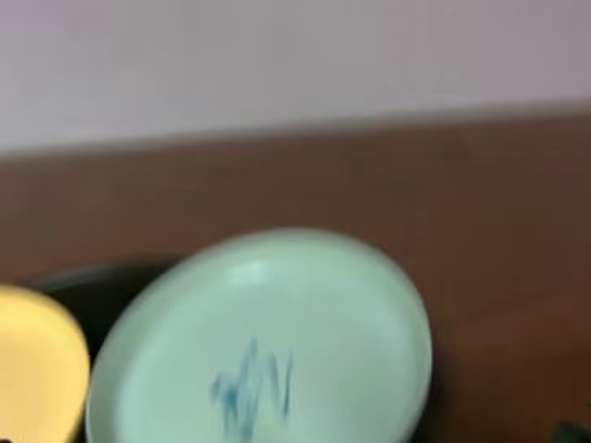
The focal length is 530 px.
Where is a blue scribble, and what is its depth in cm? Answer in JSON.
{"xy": [238, 388], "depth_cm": 27.9}
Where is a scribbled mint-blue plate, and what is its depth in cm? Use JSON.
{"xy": [264, 362], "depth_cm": 28.8}
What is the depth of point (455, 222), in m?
0.413
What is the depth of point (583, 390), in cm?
27.9
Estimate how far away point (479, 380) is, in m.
0.293
